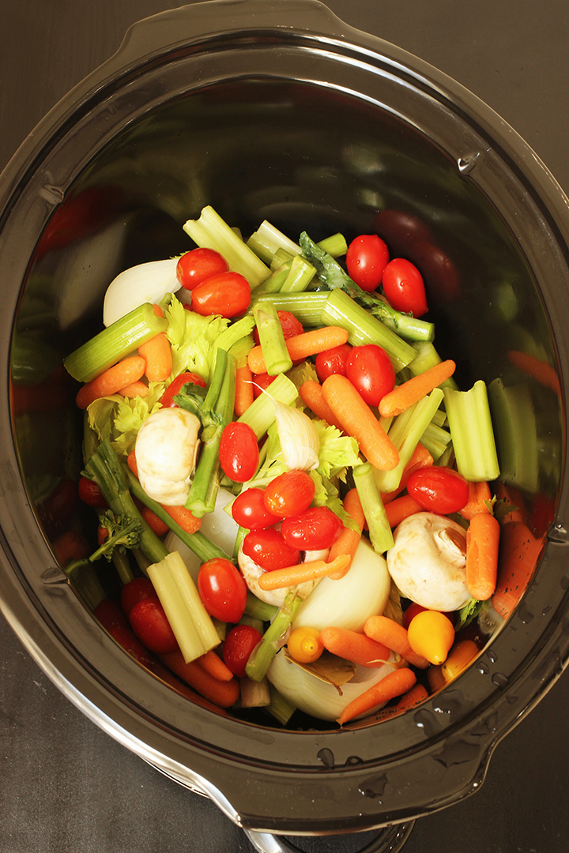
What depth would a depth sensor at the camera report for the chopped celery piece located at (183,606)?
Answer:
33 cm
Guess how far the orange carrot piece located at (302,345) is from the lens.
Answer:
37 cm
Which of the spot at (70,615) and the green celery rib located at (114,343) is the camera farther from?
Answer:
The green celery rib located at (114,343)
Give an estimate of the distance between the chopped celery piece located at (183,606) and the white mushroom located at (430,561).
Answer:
12 cm
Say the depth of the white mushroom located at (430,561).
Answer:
32 cm
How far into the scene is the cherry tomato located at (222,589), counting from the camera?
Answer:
32 cm
